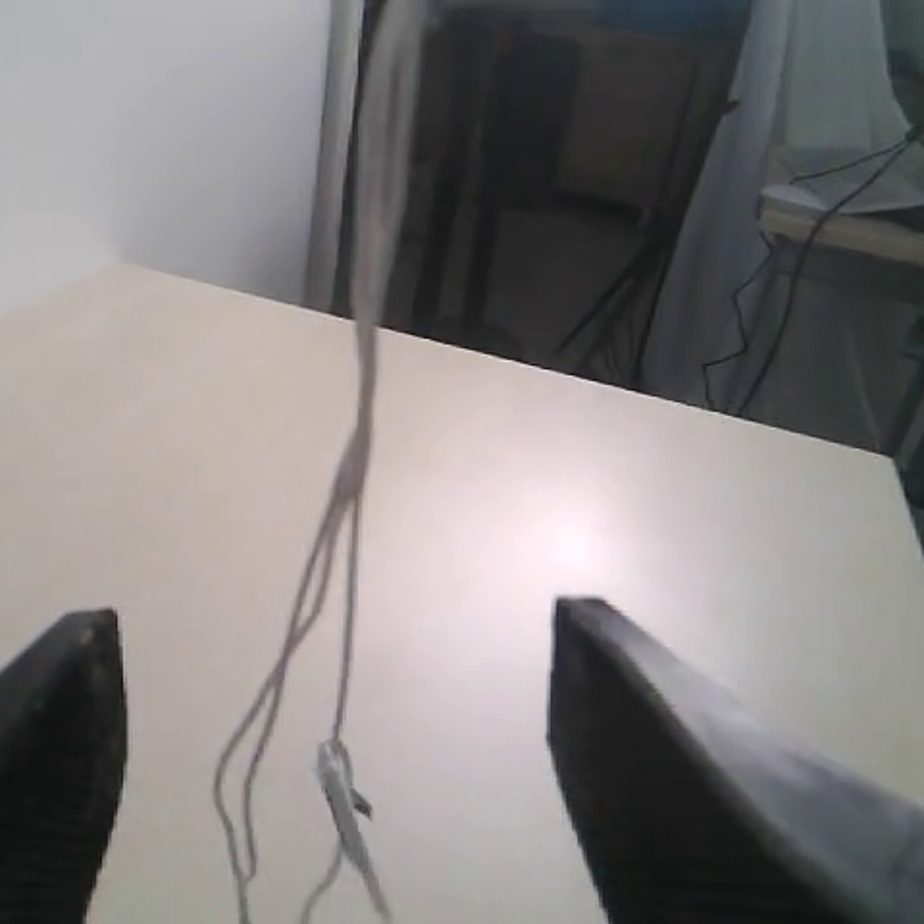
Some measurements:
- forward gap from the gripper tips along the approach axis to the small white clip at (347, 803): 0.23 meters.
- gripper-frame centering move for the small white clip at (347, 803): 0.01 meters right, then 0.23 meters down.
